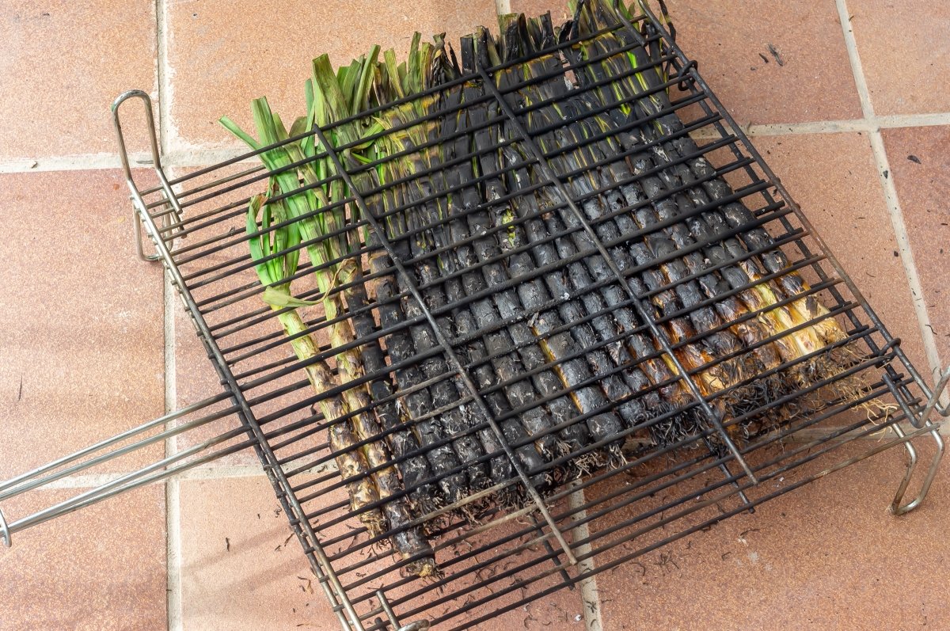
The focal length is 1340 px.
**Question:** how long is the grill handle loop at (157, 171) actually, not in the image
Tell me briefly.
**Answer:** It's 5.1 inches long.

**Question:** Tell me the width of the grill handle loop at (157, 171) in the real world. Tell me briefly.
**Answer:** Best guess: 1.2 inches.

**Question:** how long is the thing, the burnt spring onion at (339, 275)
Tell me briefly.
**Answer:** Approximately 15.8 inches.

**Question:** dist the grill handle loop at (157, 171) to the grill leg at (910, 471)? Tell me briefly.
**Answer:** It's about 24.5 inches.

